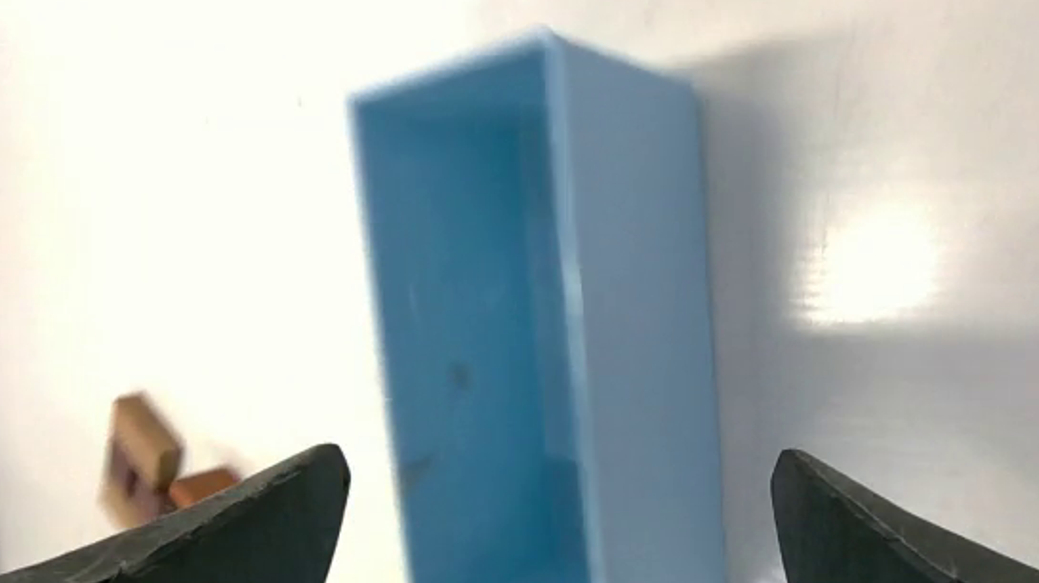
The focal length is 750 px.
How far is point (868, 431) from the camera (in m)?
0.210
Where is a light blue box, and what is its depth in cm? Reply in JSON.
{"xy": [532, 170], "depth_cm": 26.1}
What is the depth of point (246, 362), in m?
0.393
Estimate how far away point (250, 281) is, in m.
0.379
